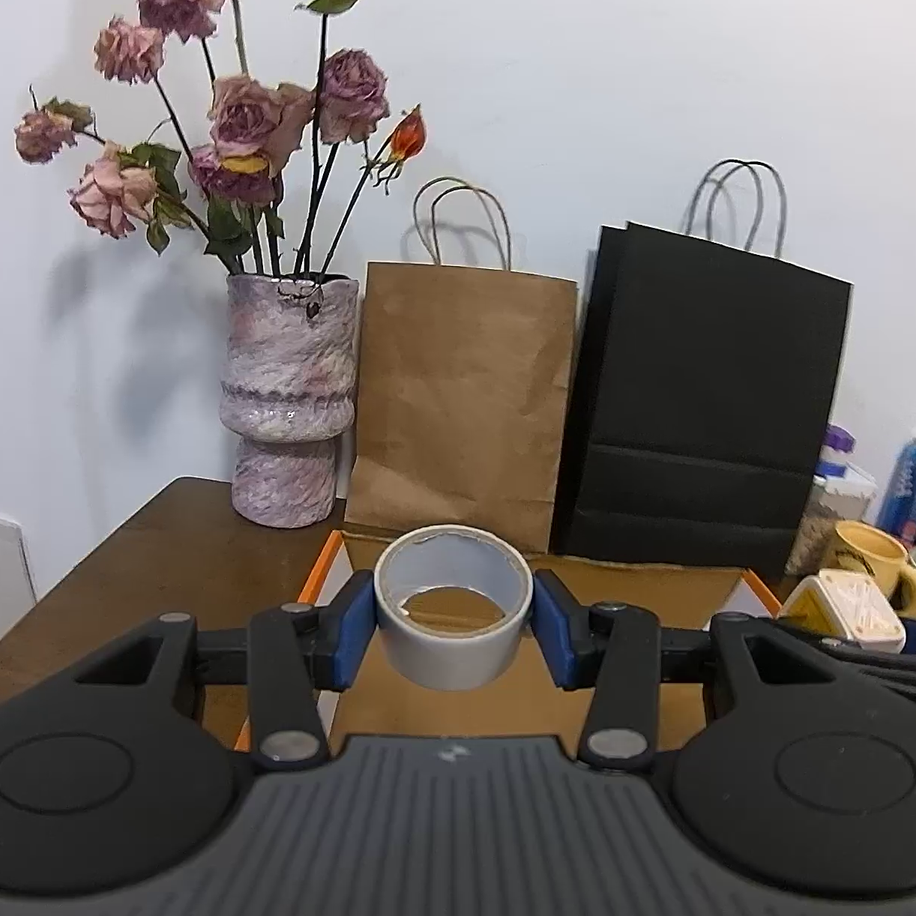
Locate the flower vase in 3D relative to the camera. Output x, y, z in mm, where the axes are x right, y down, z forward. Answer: (-141, -79, 458)
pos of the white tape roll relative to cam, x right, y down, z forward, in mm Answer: (-8, 32, 156)
